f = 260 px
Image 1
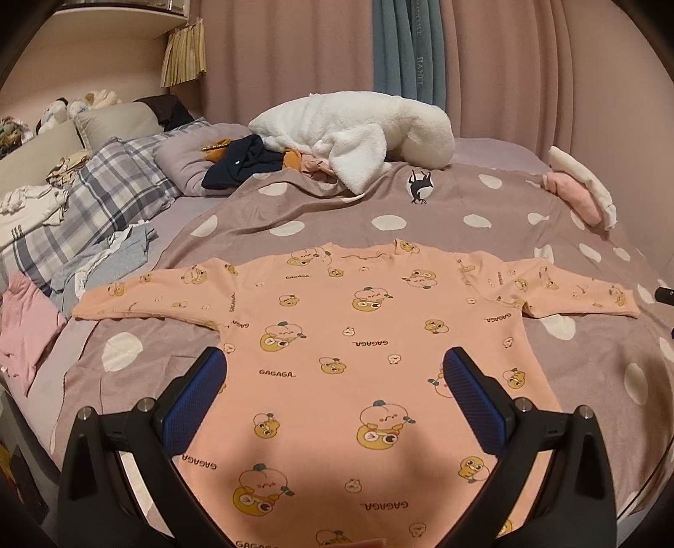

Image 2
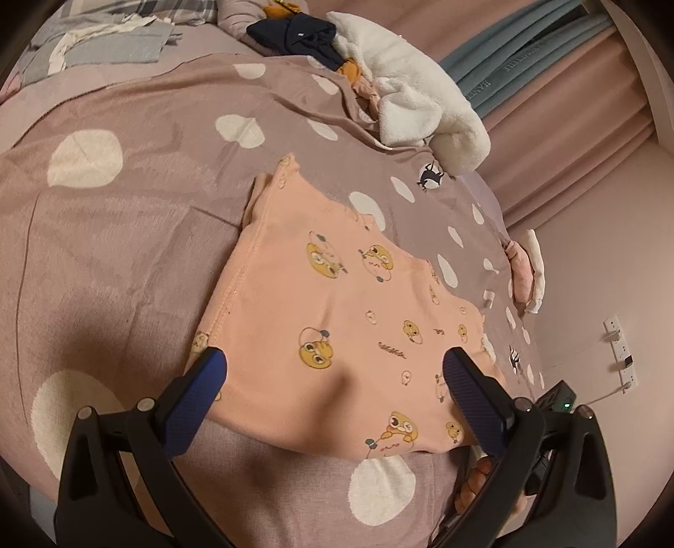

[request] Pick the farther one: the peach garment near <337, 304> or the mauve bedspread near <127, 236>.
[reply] The peach garment
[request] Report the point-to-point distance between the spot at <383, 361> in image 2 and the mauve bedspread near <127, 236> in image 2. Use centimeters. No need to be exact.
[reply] 19 cm
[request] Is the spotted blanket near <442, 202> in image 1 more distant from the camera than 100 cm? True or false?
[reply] False
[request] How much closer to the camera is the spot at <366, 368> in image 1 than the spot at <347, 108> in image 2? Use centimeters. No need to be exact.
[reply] 24 cm
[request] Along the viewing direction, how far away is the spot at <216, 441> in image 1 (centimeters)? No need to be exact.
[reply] 16 cm
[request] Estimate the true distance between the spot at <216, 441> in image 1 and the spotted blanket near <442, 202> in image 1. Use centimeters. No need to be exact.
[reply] 59 cm
